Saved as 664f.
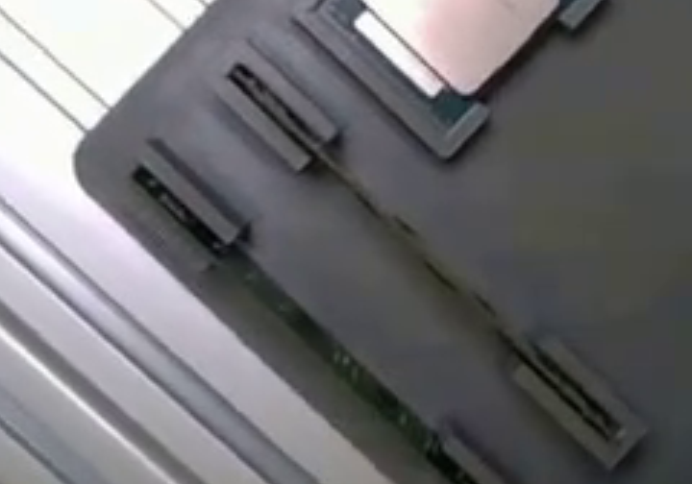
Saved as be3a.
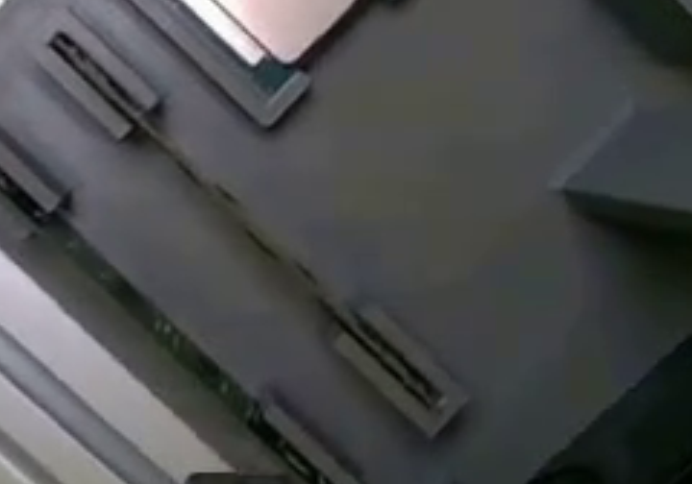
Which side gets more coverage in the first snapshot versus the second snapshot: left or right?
Left
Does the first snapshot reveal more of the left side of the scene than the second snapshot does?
Yes
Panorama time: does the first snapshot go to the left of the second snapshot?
Yes
